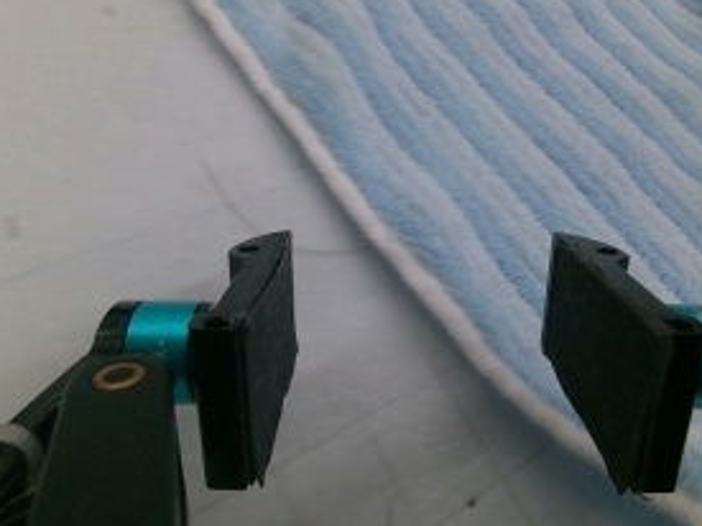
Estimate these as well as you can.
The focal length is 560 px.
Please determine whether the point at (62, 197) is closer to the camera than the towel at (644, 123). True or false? True
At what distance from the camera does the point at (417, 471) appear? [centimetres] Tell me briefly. The estimated depth of the point at (417, 471) from the camera is 11.1 centimetres.
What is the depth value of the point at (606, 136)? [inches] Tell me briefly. The camera is separated from the point at (606, 136) by 6.6 inches.
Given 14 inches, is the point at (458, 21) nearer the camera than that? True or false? True
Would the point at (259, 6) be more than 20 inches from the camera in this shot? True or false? False
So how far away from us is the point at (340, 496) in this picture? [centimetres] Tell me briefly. The point at (340, 496) sits 10.6 centimetres from the camera.
